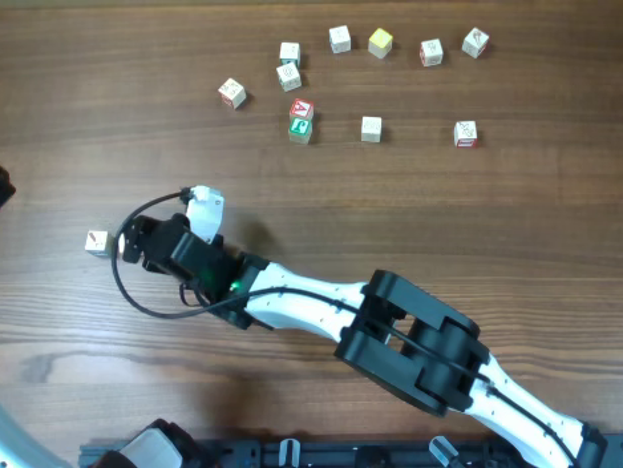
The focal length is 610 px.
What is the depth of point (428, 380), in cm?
54.7
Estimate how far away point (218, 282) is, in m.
0.730
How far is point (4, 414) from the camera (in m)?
0.404
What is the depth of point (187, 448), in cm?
71.5
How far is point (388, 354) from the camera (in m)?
0.536
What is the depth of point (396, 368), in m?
0.536
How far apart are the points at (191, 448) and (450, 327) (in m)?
0.360
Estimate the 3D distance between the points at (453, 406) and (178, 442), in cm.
33.7
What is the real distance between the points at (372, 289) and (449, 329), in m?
0.081
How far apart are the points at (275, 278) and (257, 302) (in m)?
0.033
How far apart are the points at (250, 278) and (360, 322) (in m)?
0.188
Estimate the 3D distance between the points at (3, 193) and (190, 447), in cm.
35.6
